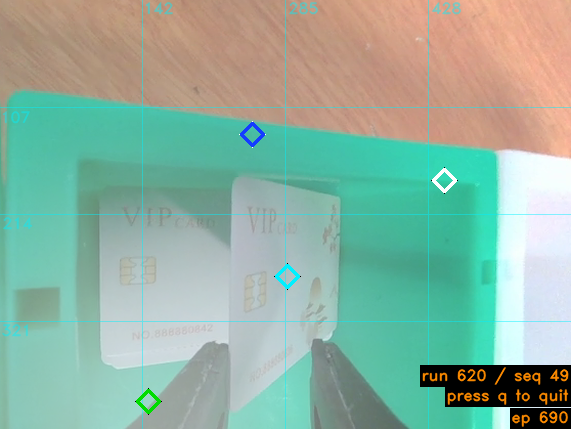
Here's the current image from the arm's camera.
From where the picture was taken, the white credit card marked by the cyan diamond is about 4.5 inches away.
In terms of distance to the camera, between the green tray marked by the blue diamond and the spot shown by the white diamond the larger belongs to the spot shown by the white diamond.
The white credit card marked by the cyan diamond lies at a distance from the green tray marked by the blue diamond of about 1.9 inches.
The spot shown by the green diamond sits 5.7 inches from the camera.
